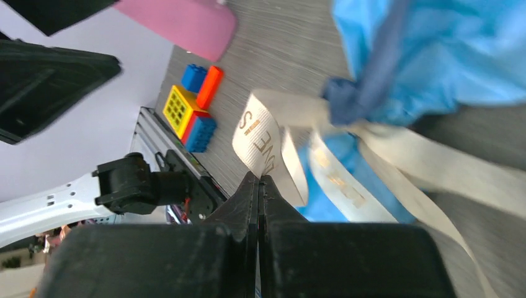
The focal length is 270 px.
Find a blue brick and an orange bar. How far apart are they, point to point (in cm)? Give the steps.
Blue brick: pixel (194, 76), depth ≈ 47.6 cm
Orange bar: pixel (214, 76), depth ≈ 46.3 cm
Gap in the image plane ≈ 3.8 cm
Depth gap = 47.6 - 46.3 = 1.3 cm
Distance = √(gap in the image plane² + depth gap²) = √(3.8² + 1.3²) = 4.0 cm
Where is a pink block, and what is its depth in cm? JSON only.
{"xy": [196, 23], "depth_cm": 41.5}
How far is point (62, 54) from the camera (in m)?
0.16
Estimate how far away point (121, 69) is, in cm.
18.1
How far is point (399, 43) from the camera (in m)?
0.15
